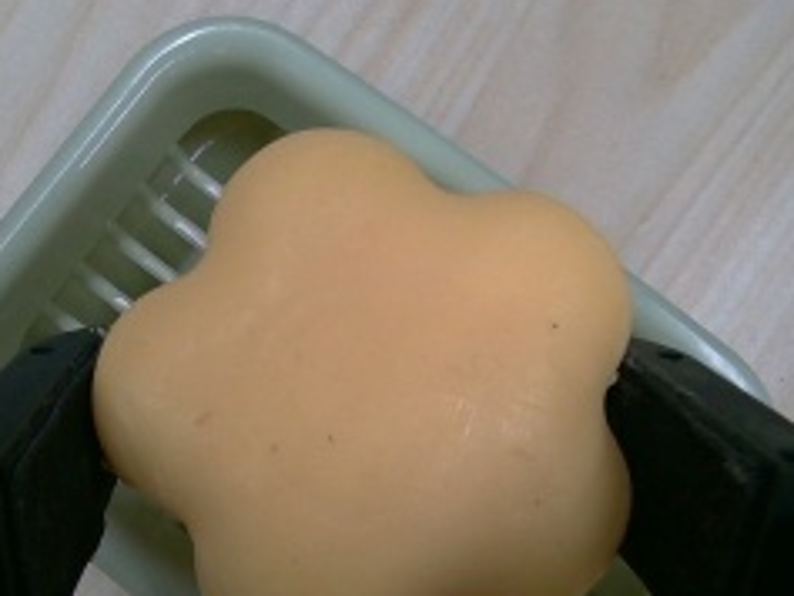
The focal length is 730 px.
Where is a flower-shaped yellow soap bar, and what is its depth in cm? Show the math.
Pixel: (350, 383)
Opposite edges: (95, 403), (601, 403)
Size in the image = 601 − 95 = 506 px
Physical size ≈ 5.7 cm
Distance = focal length × physical size / size in the image = 730 × 5.7 / 506 = 8.2 cm
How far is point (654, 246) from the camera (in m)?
0.144
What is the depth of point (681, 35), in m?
0.148
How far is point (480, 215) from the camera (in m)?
0.084
